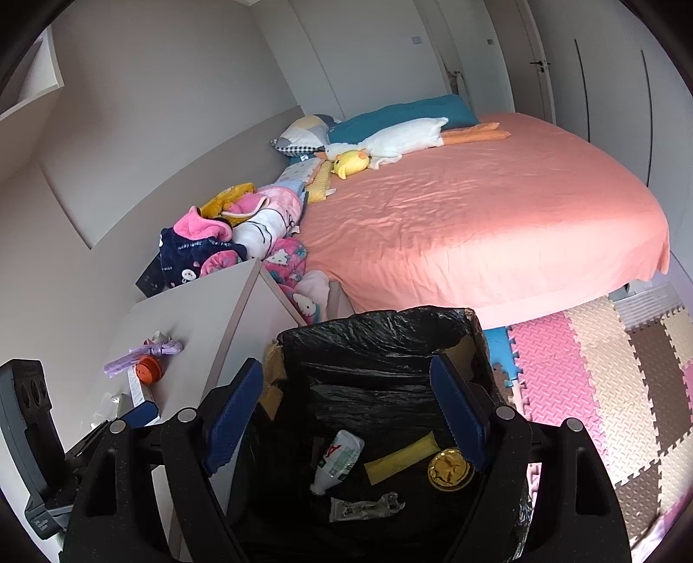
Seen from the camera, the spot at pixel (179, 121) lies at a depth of eighty-one centimetres.
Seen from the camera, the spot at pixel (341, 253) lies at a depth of eighty-seven centimetres.
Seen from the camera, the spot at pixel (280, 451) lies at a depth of thirty-six centimetres.
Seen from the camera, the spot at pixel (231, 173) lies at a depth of one hundred sixteen centimetres.
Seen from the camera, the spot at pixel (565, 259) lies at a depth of sixty-five centimetres.
